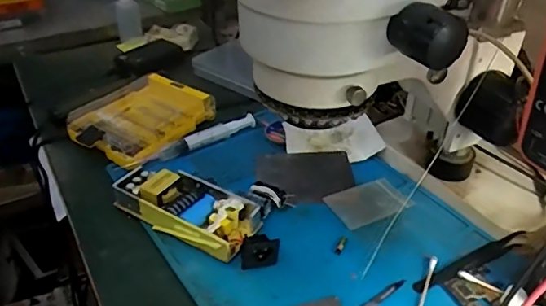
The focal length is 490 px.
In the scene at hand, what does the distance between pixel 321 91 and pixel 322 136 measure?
0.767 ft

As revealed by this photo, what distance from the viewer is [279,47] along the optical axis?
0.30 metres

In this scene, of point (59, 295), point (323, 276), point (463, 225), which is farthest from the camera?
point (59, 295)

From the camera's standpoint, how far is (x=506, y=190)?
0.46 meters

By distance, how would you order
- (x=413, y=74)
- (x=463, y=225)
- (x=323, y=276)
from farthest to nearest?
(x=463, y=225) → (x=323, y=276) → (x=413, y=74)

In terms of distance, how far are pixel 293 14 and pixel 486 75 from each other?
0.625ft

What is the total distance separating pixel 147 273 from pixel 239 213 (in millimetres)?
90

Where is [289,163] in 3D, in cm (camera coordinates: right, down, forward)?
(1.7, 1.1, 51.3)

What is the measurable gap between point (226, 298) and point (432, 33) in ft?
0.80

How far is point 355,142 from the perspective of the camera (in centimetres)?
53.1

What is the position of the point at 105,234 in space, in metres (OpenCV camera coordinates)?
(-0.149, 0.073, 0.438)

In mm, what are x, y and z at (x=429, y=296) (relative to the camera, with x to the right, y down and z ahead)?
(121, 112, 382)

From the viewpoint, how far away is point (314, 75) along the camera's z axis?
0.30 metres

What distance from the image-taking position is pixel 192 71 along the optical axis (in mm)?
661

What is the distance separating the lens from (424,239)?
427mm

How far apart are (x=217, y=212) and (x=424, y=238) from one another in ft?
0.60

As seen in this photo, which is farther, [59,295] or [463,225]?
[59,295]

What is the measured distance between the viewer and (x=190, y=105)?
0.57m

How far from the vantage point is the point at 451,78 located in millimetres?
372

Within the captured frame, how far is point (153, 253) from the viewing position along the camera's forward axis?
1.370 ft

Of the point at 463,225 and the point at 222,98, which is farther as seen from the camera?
the point at 222,98

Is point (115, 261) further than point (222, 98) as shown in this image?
No

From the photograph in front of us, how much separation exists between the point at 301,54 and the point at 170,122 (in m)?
0.26
